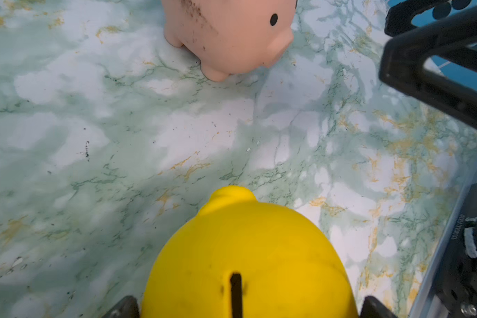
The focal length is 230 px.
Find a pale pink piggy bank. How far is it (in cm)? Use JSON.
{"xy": [230, 20], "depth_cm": 16.6}
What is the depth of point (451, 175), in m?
0.333
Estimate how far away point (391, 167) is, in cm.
28.9
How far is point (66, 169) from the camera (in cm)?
15.9
